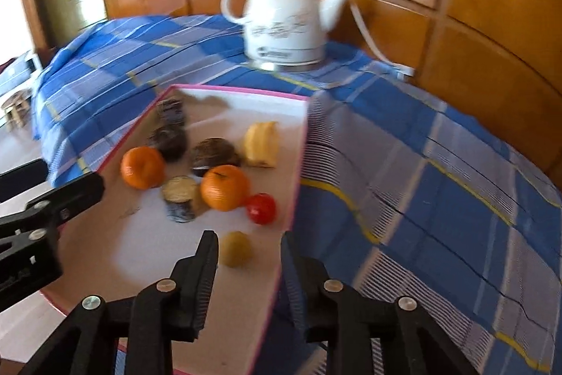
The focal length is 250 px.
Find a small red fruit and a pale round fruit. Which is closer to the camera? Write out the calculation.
Small red fruit: pixel (262, 208), depth ≈ 19.7 cm
Pale round fruit: pixel (234, 247), depth ≈ 17.4 cm
Compare the depths: 17.4 < 19.7
Closer to the camera: pale round fruit
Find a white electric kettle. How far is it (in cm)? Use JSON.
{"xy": [287, 21], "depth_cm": 34.6}
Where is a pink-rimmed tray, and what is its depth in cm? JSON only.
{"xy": [121, 245], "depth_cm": 19.6}
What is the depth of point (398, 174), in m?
0.252
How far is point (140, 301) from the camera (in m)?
0.067
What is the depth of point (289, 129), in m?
0.293
